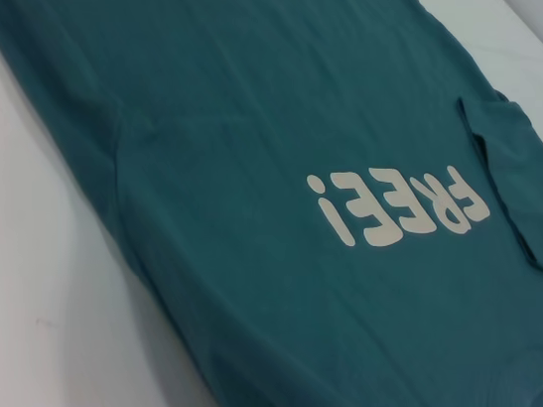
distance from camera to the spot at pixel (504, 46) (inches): 30.6
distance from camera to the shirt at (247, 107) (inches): 14.7
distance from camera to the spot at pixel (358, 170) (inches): 15.6
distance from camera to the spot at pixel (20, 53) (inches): 11.6
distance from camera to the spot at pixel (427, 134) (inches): 19.1
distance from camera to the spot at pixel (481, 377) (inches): 12.9
